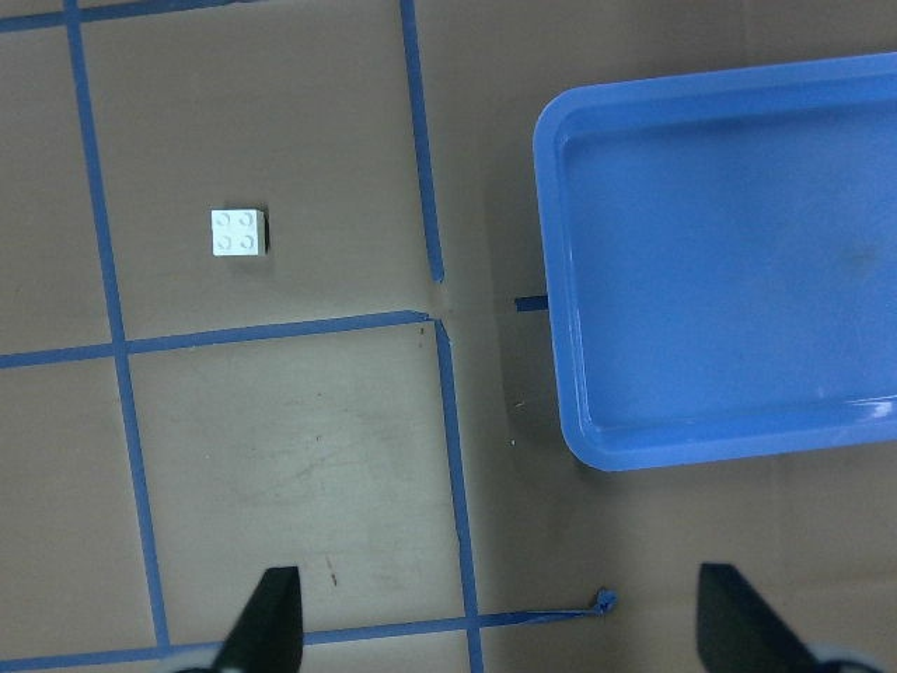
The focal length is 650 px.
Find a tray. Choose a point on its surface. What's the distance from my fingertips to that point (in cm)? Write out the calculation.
Where the fingertips would meet: pixel (502, 571), depth ≈ 16.0 cm
Tray: pixel (718, 206), depth ≈ 47.3 cm
Ahead = object depth - fingertip depth = 47.3 - 16.0 = 31.3 cm
Right of the fingertips ≈ 18.0 cm
Down from the fingertips ≈ -15.2 cm
Distance = √(ahead² + right² + down²) = √(31.3² + 18.0² + (-15.2)²) = 39.2 cm
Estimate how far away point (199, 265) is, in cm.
48.4
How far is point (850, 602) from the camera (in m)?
0.500
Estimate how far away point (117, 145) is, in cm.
47.7
